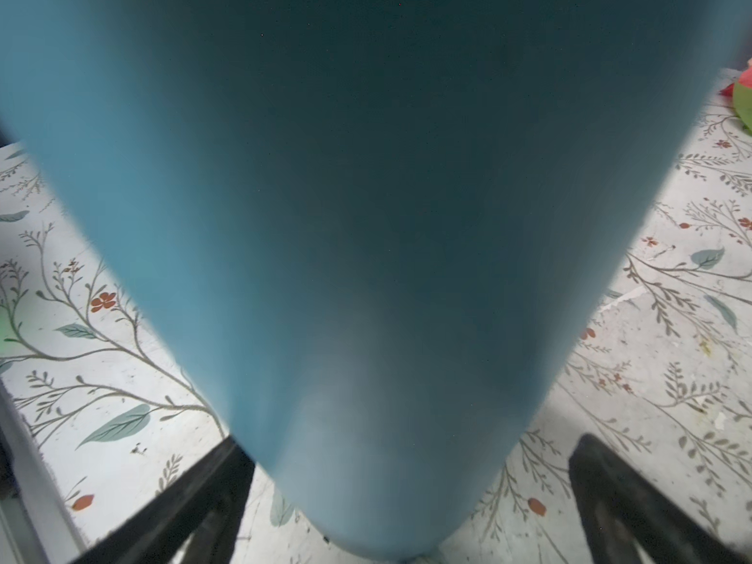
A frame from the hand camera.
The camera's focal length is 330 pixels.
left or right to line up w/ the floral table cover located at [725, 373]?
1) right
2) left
1

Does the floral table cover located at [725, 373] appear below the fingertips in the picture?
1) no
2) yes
1

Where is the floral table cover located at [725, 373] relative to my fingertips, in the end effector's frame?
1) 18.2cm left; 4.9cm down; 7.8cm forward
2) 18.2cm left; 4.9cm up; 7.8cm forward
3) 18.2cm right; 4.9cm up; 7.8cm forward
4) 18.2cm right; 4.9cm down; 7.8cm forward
4

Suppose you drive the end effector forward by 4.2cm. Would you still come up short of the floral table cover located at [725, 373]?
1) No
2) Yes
2

